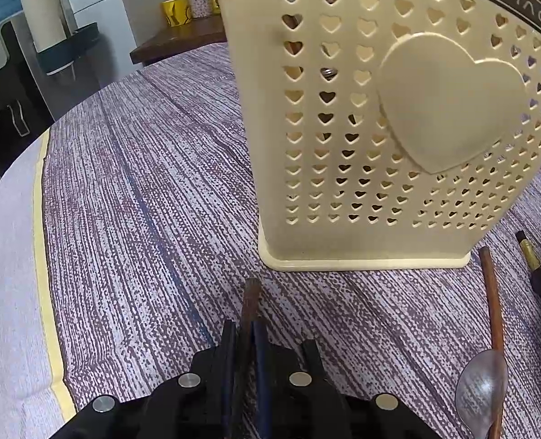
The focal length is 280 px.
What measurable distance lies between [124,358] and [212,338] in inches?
1.86

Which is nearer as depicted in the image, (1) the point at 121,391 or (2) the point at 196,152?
(1) the point at 121,391

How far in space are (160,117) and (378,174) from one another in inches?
9.41

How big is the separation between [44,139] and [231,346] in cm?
37.8

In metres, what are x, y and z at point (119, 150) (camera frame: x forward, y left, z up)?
(0.226, 0.138, 0.068)

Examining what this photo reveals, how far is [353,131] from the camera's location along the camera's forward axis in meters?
0.077

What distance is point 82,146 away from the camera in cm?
23.9

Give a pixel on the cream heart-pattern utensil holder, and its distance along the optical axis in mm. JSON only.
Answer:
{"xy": [402, 133], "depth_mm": 75}

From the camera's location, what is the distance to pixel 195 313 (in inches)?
5.02

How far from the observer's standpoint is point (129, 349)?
0.113 meters

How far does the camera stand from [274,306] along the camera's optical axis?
0.129 metres

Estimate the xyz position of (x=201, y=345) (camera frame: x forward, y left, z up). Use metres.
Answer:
(0.117, 0.032, -0.059)

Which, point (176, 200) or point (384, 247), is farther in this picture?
point (176, 200)

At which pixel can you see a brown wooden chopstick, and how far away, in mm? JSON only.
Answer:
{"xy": [250, 301], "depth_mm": 130}

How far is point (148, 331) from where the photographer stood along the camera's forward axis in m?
0.120

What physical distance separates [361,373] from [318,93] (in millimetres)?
112

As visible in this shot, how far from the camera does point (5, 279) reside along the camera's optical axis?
139 mm

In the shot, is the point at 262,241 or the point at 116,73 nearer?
the point at 262,241

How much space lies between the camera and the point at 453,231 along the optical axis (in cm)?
11.6
